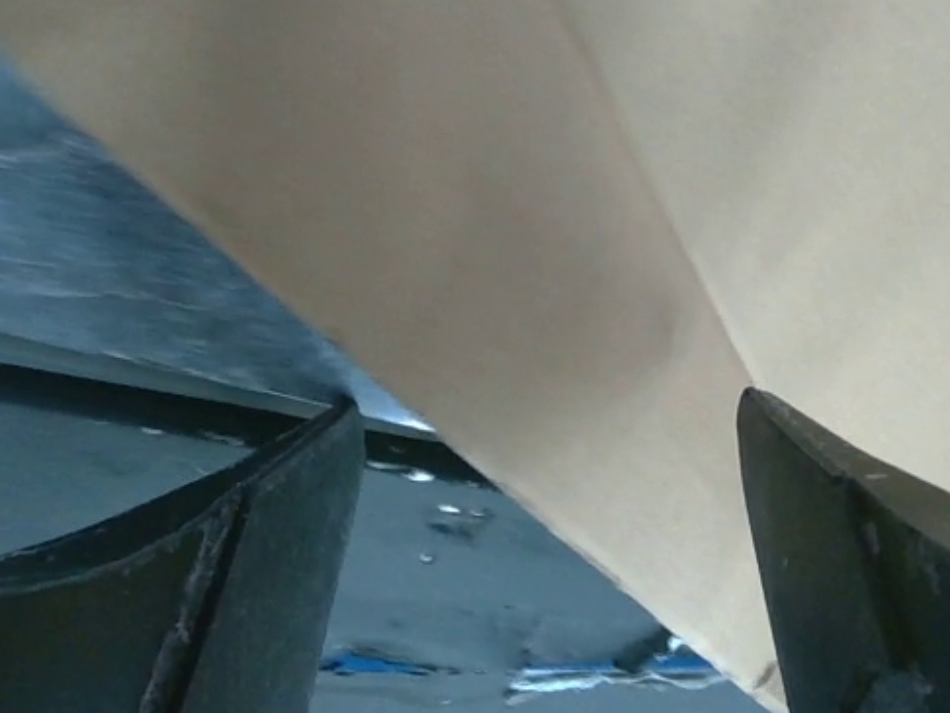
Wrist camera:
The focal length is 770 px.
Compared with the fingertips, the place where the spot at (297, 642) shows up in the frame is lower.
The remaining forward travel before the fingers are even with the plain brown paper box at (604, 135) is 2.3 centimetres.
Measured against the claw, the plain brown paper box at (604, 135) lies right.
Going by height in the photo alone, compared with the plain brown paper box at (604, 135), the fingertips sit lower.
